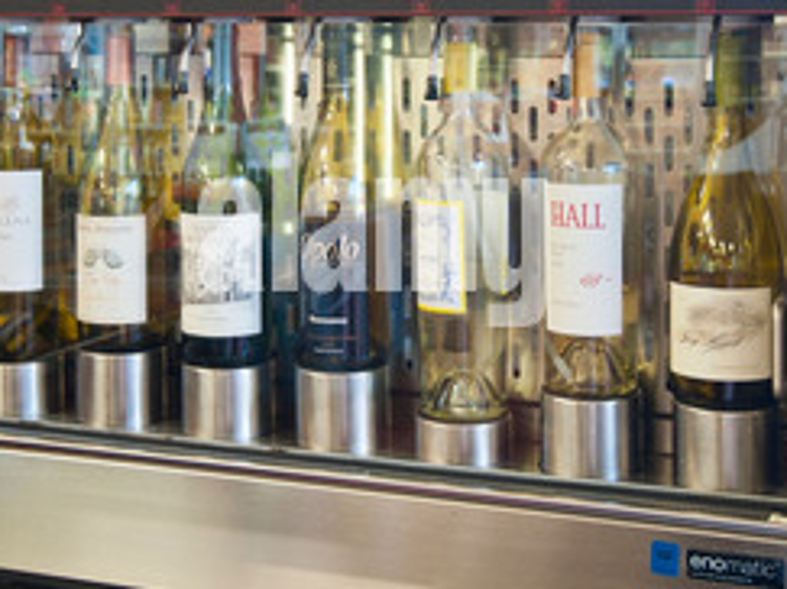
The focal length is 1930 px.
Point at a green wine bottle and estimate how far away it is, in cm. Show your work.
Position in the image: (727, 250)
Edge pixels: (720, 409), (736, 24)
Apparent size = sqrt((736 - 720)^2 + (409 - 24)^2) = 385 px
Real size: about 28.0 cm
Distance = focal length * real size / apparent size = 1930 * 28.0 / 385 = 140.4 cm
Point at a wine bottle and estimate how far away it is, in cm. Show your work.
Position in the image: (458, 250)
Edge pixels: (458, 21), (458, 422)
Apparent size = 422 - 21 = 401 px
Real size: about 31.0 cm
Distance = focal length * real size / apparent size = 1930 * 31.0 / 401 = 149.2 cm
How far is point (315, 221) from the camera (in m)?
1.520
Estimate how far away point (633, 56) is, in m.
1.438
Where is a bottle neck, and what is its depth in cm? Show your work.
Position in the image: (733, 85)
Edge pixels: (723, 147), (743, 27)
Apparent size = sqrt((743 - 723)^2 + (147 - 27)^2) = 122 px
Real size: about 8.7 cm
Distance = focal length * real size / apparent size = 1930 * 8.7 / 122 = 137.6 cm
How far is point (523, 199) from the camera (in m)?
1.483
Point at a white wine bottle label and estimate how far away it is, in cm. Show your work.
Position in the image: (584, 260)
Edge pixels: (581, 186), (584, 334)
Apparent size = sqrt((584 - 581)^2 + (334 - 186)^2) = 148 px
Real size: about 10.5 cm
Distance = focal length * real size / apparent size = 1930 * 10.5 / 148 = 136.9 cm
